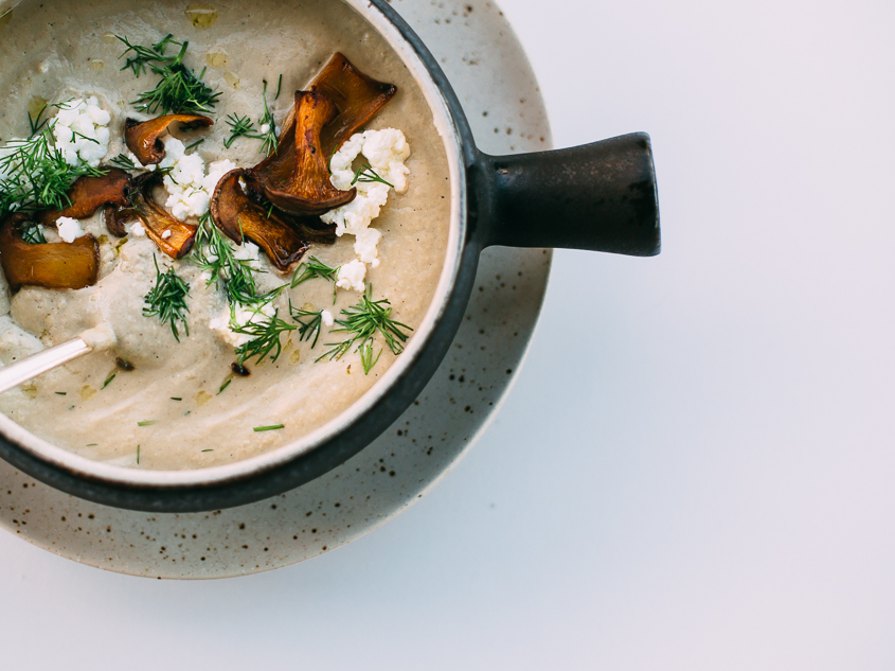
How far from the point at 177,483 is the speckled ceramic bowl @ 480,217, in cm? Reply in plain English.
A string stretched from the speckled ceramic bowl @ 480,217 to the point at 177,483 would measure 10.2 centimeters.
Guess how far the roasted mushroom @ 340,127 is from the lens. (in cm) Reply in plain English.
The distance from the camera to the roasted mushroom @ 340,127 is 29.5 centimeters.
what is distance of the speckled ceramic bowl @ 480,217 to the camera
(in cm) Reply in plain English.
In camera coordinates, the speckled ceramic bowl @ 480,217 has a depth of 25.3 centimeters.
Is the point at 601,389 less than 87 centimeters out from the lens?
Yes.
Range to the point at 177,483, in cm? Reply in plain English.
The point at 177,483 lies at roughly 24.3 centimeters from the camera.
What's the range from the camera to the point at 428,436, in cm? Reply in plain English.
The camera is separated from the point at 428,436 by 29.2 centimeters.
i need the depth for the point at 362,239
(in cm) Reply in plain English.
From where the picture was taken, the point at 362,239 is about 29.3 centimeters away.
